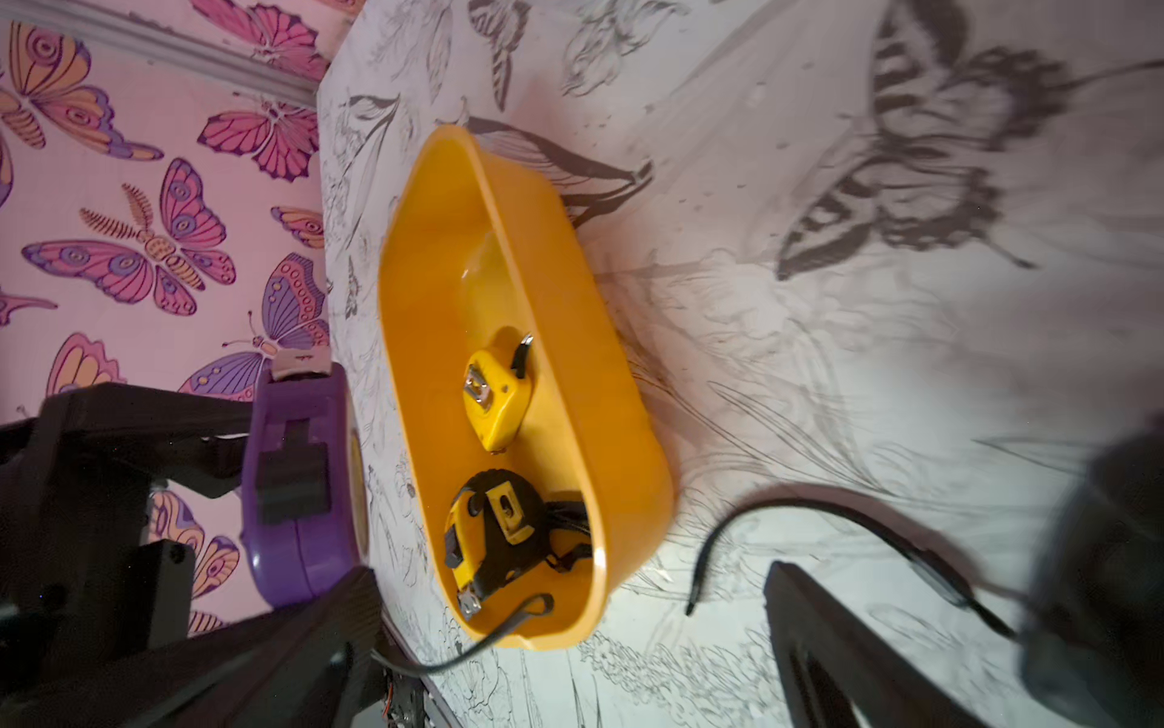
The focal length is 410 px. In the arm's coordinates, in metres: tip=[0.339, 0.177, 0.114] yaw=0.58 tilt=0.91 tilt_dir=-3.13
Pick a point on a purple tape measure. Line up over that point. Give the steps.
Purple tape measure: pixel (305, 506)
Going straight down, the gripper lands at: (765, 487)
Error right in the image ≈ -0.073 m
Error up in the image ≈ 0.009 m, after correcting for the viewing angle (in raw pixels, the point is below the landing spot)
Image right, in the arm's axes = (cos(yaw), sin(yaw)) = (cos(0.58), sin(0.58)) = (0.836, 0.548)
Image up, in the arm's axes = (-sin(yaw), cos(yaw)) = (-0.548, 0.836)
Move = error right × image right + error up × image up = -0.073 × (0.836, 0.548) + 0.009 × (-0.548, 0.836) = (-0.066, -0.032) m
New position = tip + move = (0.339, 0.177) + (-0.066, -0.032) = (0.273, 0.145) m
Length of the move = √((-0.066)² + (-0.032)²) = 0.073 m
Already lined up (within 0.02 m)? 0.073 ≥ 0.02, so no
